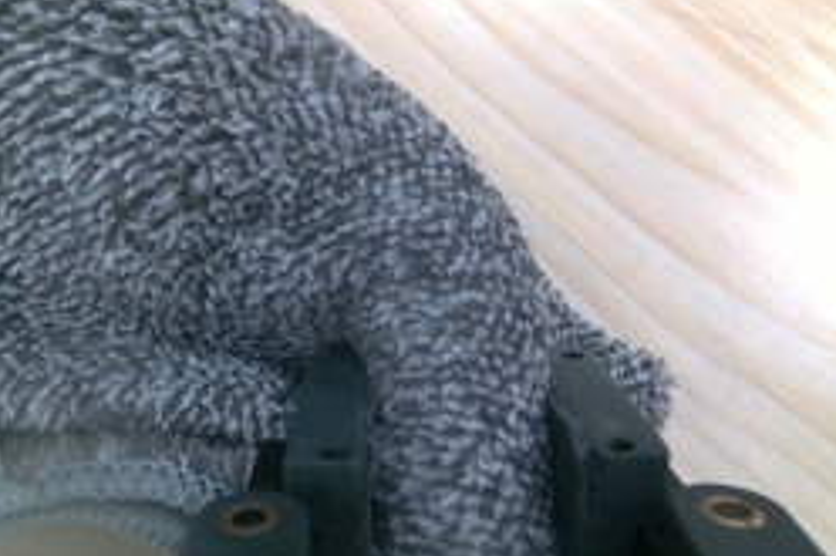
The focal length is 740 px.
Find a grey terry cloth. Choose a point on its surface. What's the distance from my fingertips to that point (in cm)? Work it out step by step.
Where the fingertips would meet: pixel (437, 399), depth ≈ 11.2 cm
Grey terry cloth: pixel (62, 187), depth ≈ 7.6 cm
Ahead = object depth − fingertip depth = 7.6 − 11.2 = -3.6 cm
Right of the fingertips ≈ -4.2 cm
Down from the fingertips ≈ -2.4 cm
Total distance = √(ahead² + right² + down²) = √((-3.6)² + (-4.2)² + (-2.4)²) = 6.0 cm
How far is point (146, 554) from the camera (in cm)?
10.3
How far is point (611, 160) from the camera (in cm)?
15.0
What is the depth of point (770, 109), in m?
0.159
